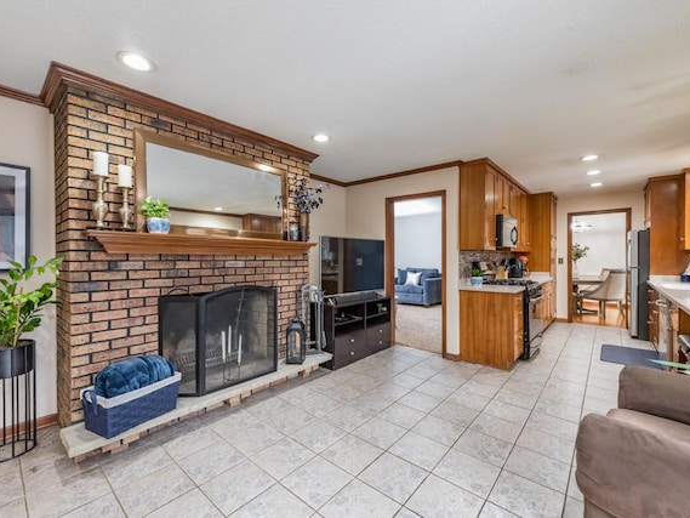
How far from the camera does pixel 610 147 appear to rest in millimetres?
3343

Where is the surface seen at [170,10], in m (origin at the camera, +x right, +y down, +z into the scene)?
(-0.81, -1.16, 1.51)

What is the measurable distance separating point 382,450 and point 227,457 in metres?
0.99

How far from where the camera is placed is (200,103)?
2.46 m

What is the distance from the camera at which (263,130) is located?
9.76ft

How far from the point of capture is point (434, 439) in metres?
2.22

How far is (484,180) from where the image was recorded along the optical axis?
148 inches

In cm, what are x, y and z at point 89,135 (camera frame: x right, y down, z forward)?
(-170, -82, 216)

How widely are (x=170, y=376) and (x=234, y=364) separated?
62 cm

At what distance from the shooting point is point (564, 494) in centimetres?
172

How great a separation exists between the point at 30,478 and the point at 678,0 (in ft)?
13.4

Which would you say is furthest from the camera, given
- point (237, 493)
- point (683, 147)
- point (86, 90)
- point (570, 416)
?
point (683, 147)

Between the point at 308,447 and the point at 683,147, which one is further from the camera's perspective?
the point at 683,147

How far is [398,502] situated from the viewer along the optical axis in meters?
1.67

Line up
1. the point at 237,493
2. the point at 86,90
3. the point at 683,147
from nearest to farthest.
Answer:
the point at 237,493
the point at 86,90
the point at 683,147

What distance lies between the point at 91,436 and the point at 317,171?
3456mm

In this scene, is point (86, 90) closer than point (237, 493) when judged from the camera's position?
No

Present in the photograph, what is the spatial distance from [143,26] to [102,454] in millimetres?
2501

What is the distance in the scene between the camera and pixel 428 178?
417 cm

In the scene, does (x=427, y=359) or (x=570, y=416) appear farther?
(x=427, y=359)

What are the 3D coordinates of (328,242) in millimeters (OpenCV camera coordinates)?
(-198, -200, 3830)

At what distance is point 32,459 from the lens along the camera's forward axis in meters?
2.01

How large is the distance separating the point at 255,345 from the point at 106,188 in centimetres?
172
